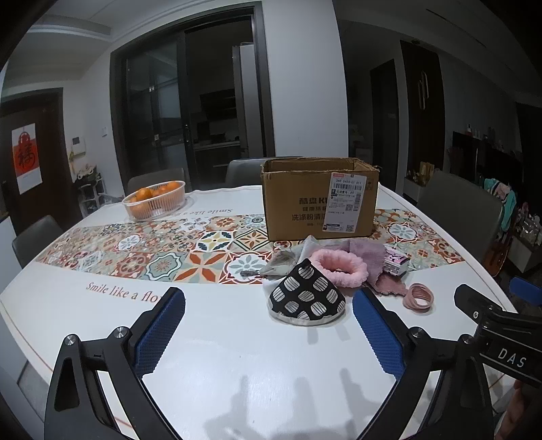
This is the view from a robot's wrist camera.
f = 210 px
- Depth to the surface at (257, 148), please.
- about 165.2 cm
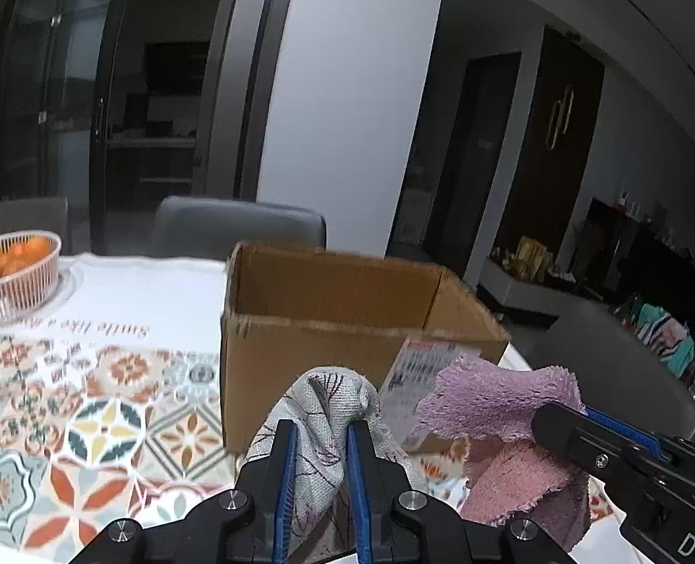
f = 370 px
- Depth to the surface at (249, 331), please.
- about 23.3 cm
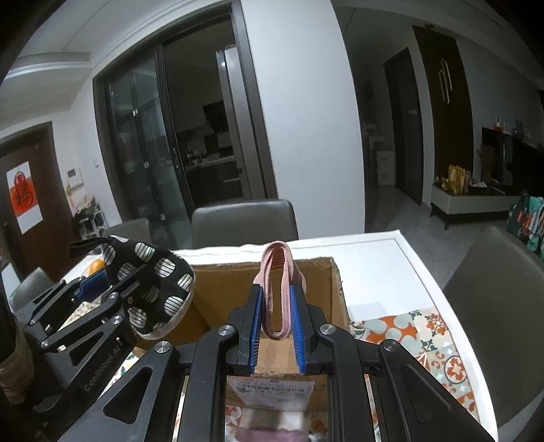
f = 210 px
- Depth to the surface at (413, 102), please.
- about 179.5 cm
